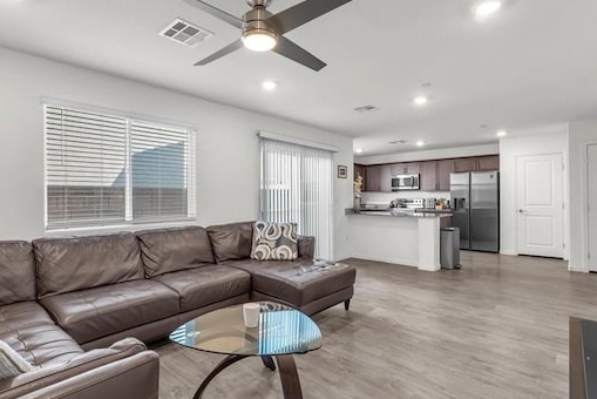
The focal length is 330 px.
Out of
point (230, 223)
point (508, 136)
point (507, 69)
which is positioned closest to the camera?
point (507, 69)

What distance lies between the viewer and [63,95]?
2.89 meters

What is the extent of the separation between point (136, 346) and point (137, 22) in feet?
7.01

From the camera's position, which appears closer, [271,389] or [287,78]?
[271,389]

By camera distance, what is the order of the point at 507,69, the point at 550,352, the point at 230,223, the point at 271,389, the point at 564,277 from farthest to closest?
the point at 564,277
the point at 230,223
the point at 507,69
the point at 550,352
the point at 271,389

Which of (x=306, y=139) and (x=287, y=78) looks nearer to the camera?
(x=287, y=78)

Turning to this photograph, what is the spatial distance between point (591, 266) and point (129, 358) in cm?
668

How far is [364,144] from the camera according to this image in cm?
745

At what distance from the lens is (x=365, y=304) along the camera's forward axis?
12.3 feet

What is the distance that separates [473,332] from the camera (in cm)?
301

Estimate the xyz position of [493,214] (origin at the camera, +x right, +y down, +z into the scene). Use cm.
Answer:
(406, 31, 698)

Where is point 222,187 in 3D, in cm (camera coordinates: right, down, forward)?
(-100, -16, 421)

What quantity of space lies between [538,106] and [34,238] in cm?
594

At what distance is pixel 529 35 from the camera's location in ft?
8.22

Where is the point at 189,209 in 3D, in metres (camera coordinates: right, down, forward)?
(-1.33, 0.12, 3.90)

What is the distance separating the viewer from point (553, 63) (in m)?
3.07

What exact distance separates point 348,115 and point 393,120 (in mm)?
808

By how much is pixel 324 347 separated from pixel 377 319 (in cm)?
86

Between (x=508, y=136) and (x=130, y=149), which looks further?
(x=508, y=136)

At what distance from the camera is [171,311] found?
8.42 ft

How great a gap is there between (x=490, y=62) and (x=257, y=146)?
2.86 meters

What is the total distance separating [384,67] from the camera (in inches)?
122

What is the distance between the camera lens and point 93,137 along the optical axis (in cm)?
311
